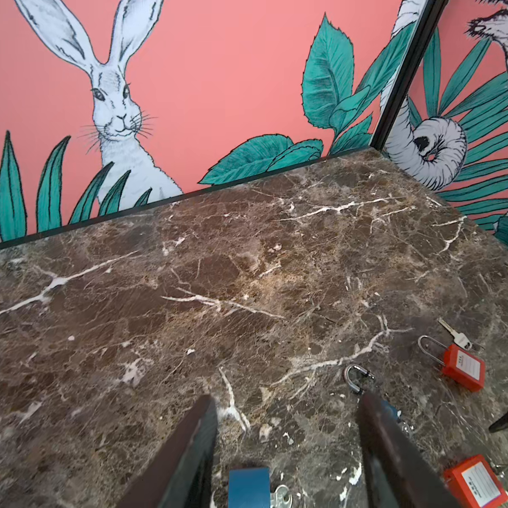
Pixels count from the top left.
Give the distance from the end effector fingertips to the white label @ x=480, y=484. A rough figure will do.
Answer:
13 inches
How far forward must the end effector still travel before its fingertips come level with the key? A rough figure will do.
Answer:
10 inches
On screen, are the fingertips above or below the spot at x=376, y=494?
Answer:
Above
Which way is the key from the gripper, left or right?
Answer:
Right
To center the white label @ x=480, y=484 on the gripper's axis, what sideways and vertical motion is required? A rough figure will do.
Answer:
8 inches to the right, 10 inches down
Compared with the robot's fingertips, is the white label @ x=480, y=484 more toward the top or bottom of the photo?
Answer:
Bottom
